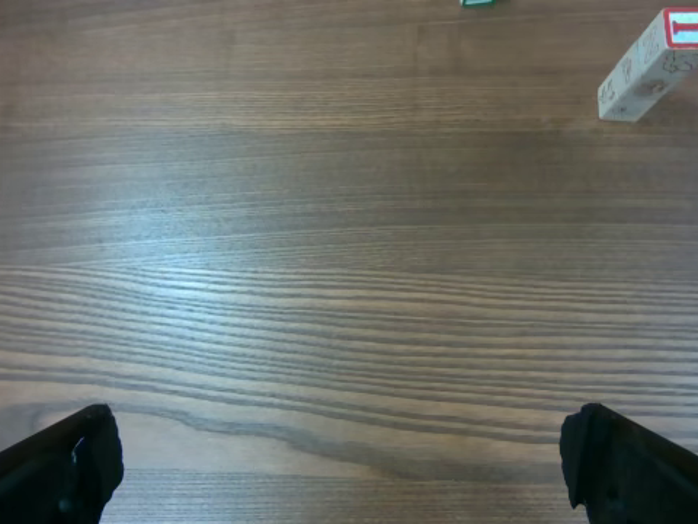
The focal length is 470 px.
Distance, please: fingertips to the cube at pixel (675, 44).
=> Close to 32.9 centimeters.
